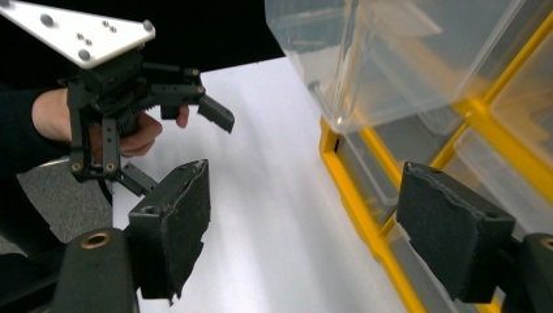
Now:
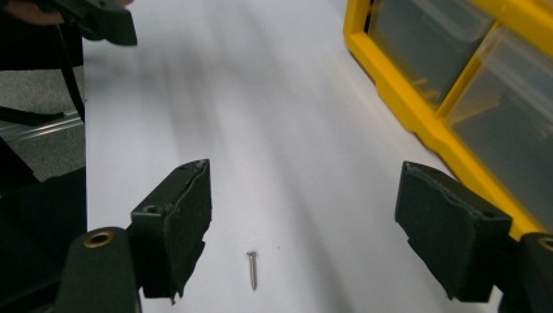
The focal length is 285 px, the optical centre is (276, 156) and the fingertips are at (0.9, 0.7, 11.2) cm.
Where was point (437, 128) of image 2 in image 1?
[378, 244]
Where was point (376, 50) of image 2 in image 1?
[341, 168]
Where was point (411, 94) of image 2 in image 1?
[362, 210]
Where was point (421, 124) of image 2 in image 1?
[367, 239]
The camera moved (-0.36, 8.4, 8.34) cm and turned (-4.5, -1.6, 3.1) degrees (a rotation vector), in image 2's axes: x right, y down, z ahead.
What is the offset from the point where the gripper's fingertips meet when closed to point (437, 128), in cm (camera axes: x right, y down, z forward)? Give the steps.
In image 1: (378, 244)
Lens distortion: small
Without the rotation = (378, 244) rotated by (4.5, 1.6, -3.1) degrees = (389, 215)
Parallax in y = 215 - 128 = 87 px
Pixels from centre = 215 - 156 = 59 px
Depth = (focal length * move down - pixels from centre * move ahead) / parallax = (285 * 8.4 - 59 * 8.34) / 87 = (2394 - 492.06) / 87 = 1901.94 / 87 = 21.9 cm
Right of the camera = (x - centre x) * depth / focal length = (437 - 276) * 21.9 / 285 = 12.4 cm
Down from the camera = (y - centre y) * depth / focal length = (128 - 156) * 21.9 / 285 = -2.2 cm
From the fingertips = (right, down, depth) - fingertips = (12.4, -2.2, 21.9) - (0.9, 0.7, 11.2) = (11.5, -2.9, 10.7) cm
If I closed now, would that point be between the fingertips? no
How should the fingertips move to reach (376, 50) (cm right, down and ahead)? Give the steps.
In image 1: (341, 168)
Lens distortion: small
Without the rotation = (341, 168) rotated by (4.5, 1.6, -3.1) degrees = (349, 142)
Parallax in y = 142 - 50 = 92 px
Pixels from centre = 142 - 156 = -14 px
Depth = (focal length * move down - pixels from centre * move ahead) / parallax = (285 * 8.4 - (-14) * 8.34) / 92 = (2394 - (-116.76)) / 92 = 2510.76 / 92 = 27.3 cm
Right of the camera = (x - centre x) * depth / focal length = (376 - 276) * 27.3 / 285 = 9.6 cm
Down from the camera = (y - centre y) * depth / focal length = (50 - 156) * 27.3 / 285 = -10.2 cm
From the fingertips = (right, down, depth) - fingertips = (9.6, -10.2, 27.3) - (0.9, 0.7, 11.2) = (8.7, -10.9, 16.1) cm
If I closed now, would that point be between the fingertips? no
